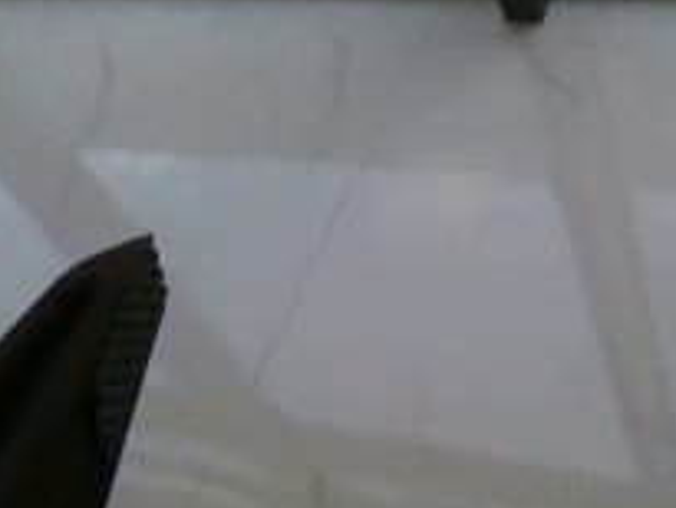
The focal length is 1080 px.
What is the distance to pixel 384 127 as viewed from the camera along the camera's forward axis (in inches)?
43.50

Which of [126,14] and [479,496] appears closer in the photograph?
[479,496]

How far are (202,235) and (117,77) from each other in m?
0.285

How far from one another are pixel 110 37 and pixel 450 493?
2.456ft

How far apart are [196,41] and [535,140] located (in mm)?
446

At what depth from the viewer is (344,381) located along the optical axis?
3.064 ft

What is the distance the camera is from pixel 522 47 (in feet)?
3.582

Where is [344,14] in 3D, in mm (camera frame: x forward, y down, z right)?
(1197, -261, 11)

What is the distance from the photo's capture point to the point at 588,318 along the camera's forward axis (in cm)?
87.5

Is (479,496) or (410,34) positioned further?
(410,34)

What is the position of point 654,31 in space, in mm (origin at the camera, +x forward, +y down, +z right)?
(1038, -220, 313)

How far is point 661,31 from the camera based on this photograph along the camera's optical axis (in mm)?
1035

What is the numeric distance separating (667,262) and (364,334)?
0.272 m

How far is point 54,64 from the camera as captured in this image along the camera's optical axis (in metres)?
1.342

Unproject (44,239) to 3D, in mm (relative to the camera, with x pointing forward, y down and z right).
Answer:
(1194, -14, -306)

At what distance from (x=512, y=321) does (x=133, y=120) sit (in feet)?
1.790

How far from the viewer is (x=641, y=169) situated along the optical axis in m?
0.951

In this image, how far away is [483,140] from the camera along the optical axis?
1.047 metres

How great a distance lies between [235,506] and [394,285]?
0.237 meters

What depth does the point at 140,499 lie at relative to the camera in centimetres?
94.1
